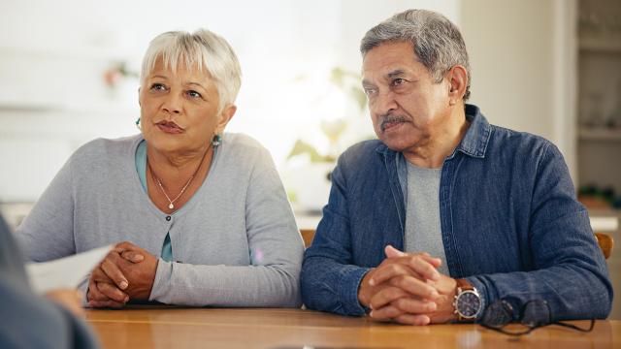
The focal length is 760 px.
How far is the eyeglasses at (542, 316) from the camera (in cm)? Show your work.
Endpoints: (480, 321), (596, 321)
Actual size ~ 20.4 cm
Size in pixels = 596 - 480 = 116 px
Distance = focal length * actual size / size in pixels = 760 * 20.4 / 116 = 133.7 cm
